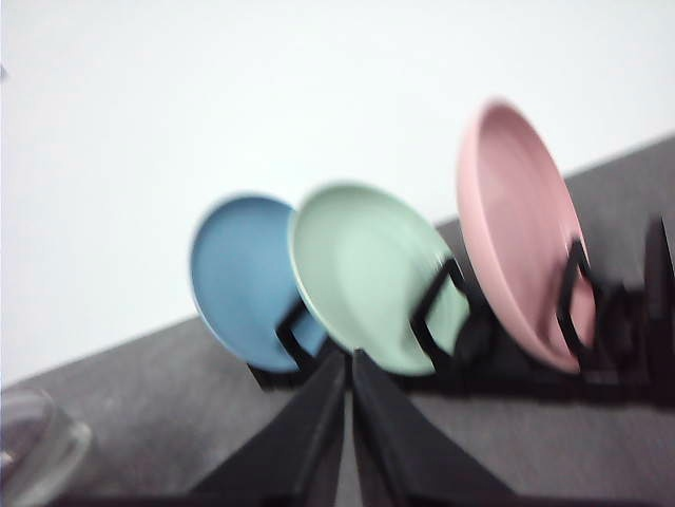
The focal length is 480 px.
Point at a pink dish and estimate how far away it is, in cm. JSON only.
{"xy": [517, 233], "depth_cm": 39.1}
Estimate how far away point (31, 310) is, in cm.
90.5
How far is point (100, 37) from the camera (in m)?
0.70
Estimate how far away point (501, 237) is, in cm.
36.9
